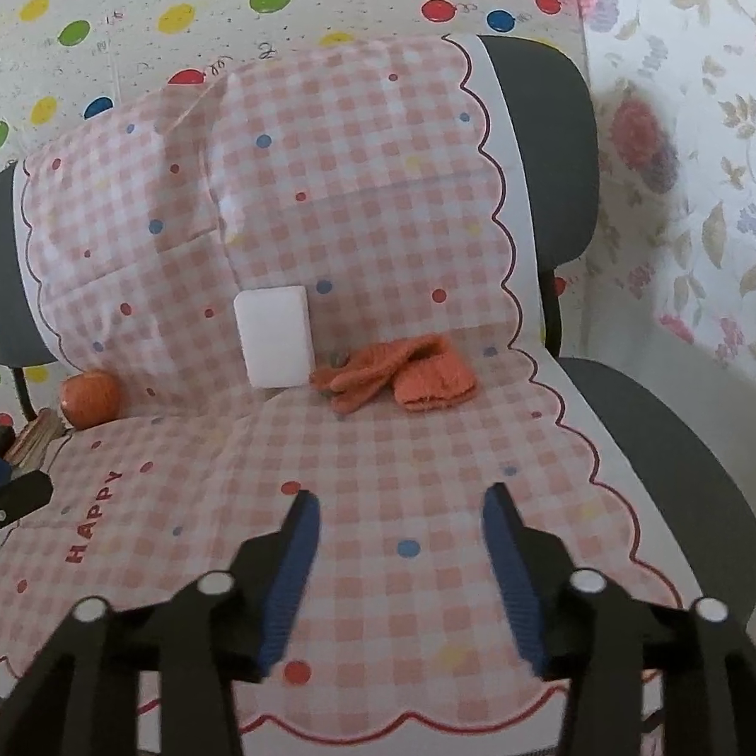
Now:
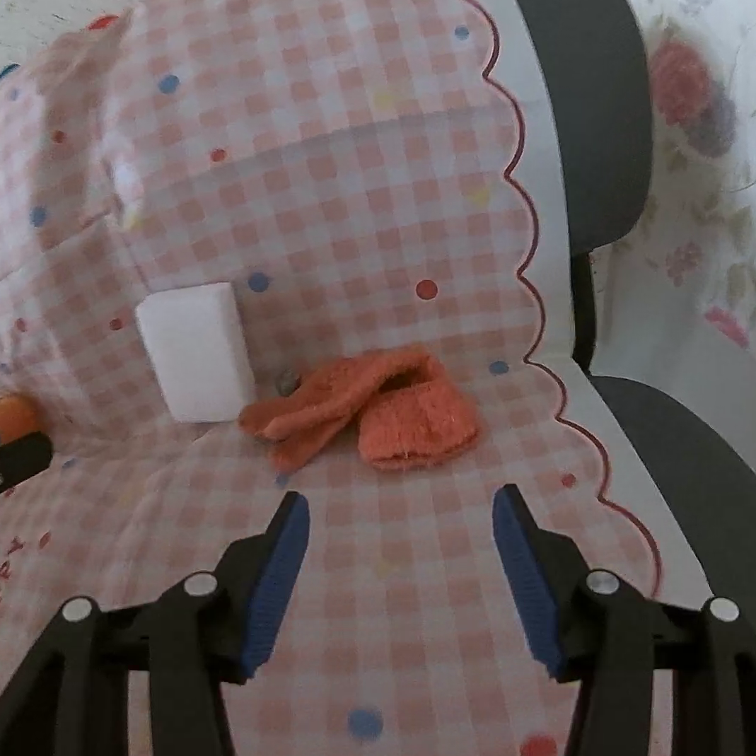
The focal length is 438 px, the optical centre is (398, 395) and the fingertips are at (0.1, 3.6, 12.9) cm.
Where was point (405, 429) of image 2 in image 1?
[427, 382]
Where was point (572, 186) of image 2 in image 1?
[538, 225]
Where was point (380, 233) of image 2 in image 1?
[409, 255]
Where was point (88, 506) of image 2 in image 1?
[185, 442]
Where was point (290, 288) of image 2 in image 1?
[346, 291]
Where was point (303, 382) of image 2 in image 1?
[352, 358]
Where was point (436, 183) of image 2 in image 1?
[446, 221]
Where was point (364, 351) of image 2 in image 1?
[394, 339]
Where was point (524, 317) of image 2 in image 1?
[507, 315]
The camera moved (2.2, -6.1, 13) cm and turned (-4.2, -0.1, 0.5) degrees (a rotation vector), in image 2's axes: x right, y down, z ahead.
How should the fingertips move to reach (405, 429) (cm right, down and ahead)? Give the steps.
Match in image 1: (427, 382)
Lens distortion: small
Corrected for the turn = (427, 382) rotated by (4.2, 0.1, -0.5) degrees = (428, 349)
Shift in y = 349 − 429 = -80 px
Pixels from centre = 349 − 395 = -46 px
Depth = (focal length × move down − pixels from centre × move ahead) ÷ shift = (438 × (-6.1) − (-46) × 13) ÷ (-80) = (-2671.8 − (-598)) ÷ (-80) = -2073.8 ÷ (-80) = 25.9 cm
Right of the camera = (x − centre x) × depth ÷ focal length = (405 − 398) × 25.9 ÷ 438 = 0.4 cm
Down from the camera = (y − centre y) × depth ÷ focal length = (429 − 395) × 25.9 ÷ 438 = 2.0 cm
Offset = (right, down, depth) − fingertips = (0.4, 2.0, 25.9) − (0.1, 3.6, 12.9) = (0.3, -1.6, 13.0) cm
Between the fingers? no
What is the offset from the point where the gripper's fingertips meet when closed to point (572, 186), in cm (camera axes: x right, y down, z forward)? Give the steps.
Match in image 1: (538, 225)
Lens distortion: too large to triangulate
Estimated depth ≈ 25.5 cm
Right of the camera ≈ 11.8 cm
Down from the camera ≈ -14.2 cm
Offset = (right, down, depth) − fingertips = (11.8, -14.2, 25.5) − (0.1, 3.6, 12.9) = (11.7, -17.8, 12.6) cm
Between the fingers? no
